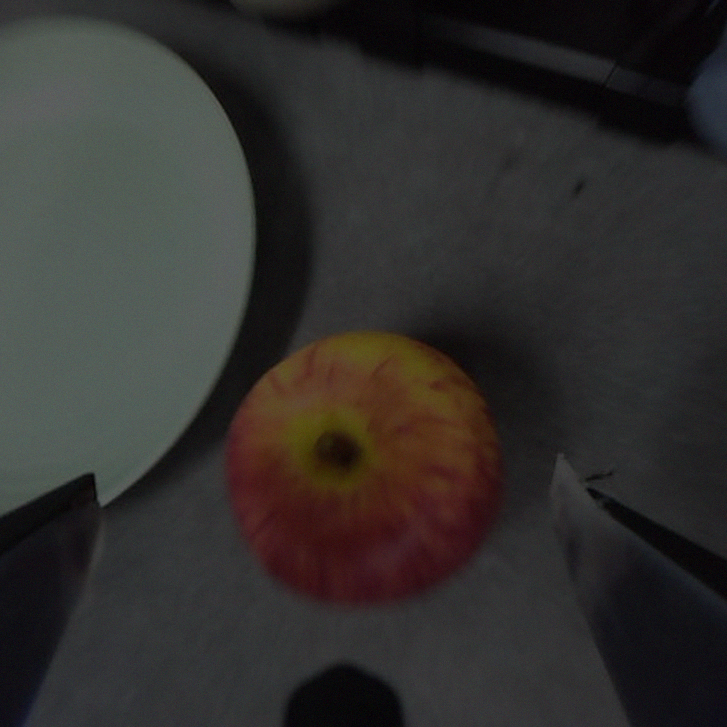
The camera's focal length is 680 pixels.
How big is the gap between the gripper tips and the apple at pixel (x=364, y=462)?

31 mm

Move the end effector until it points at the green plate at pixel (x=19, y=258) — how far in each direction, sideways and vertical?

124 mm left and 12 mm up

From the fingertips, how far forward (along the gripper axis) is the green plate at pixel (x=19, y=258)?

152 mm

